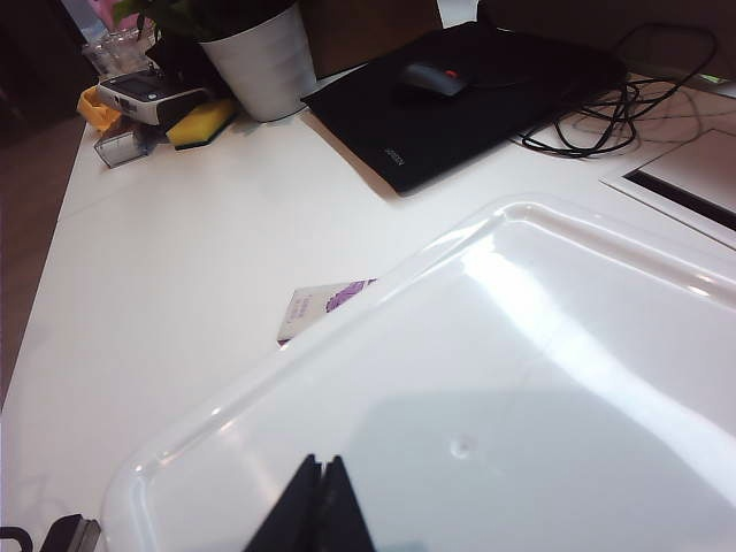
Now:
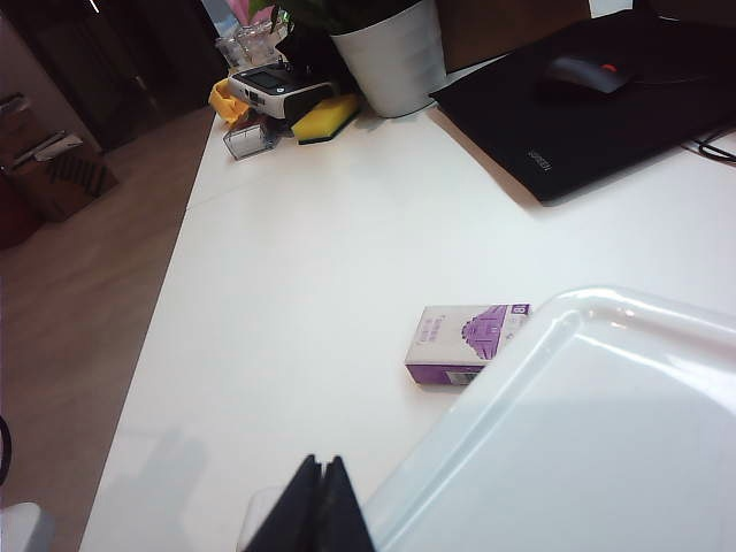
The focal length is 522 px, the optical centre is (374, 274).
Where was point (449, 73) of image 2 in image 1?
[319, 79]
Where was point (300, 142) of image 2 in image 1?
[177, 147]
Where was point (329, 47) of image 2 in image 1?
[199, 54]
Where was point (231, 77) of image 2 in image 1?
[100, 84]
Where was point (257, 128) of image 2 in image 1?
[129, 135]
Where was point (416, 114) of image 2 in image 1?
[290, 118]
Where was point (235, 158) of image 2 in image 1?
[108, 166]
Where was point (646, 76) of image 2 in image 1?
[482, 81]
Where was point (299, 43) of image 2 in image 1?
[169, 50]
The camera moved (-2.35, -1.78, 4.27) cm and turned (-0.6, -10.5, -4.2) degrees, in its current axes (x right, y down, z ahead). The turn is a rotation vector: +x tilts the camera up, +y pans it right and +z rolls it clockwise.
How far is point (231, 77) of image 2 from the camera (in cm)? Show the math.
Same point in image 1: (100, 84)
Lens distortion: small
Corrected for the turn = (100, 84) rotated by (0.6, 10.5, 4.2) degrees = (225, 77)
Parallax in x = 225 - 231 = -6 px, too small to triangulate
Depth ≈ 93.0 cm
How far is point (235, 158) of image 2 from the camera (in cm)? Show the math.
Same point in image 1: (108, 166)
Lens distortion: small
Corrected for the turn = (108, 166) rotated by (0.6, 10.5, 4.2) degrees = (227, 153)
Parallax in x = 227 - 235 = -8 px, too small to triangulate
Depth ≈ 90.6 cm
